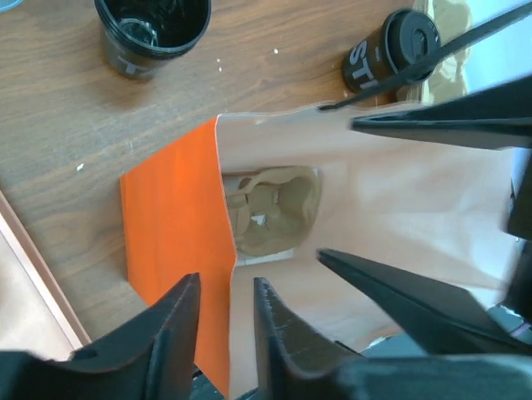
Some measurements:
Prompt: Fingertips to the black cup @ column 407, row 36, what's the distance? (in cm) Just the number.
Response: 40.1

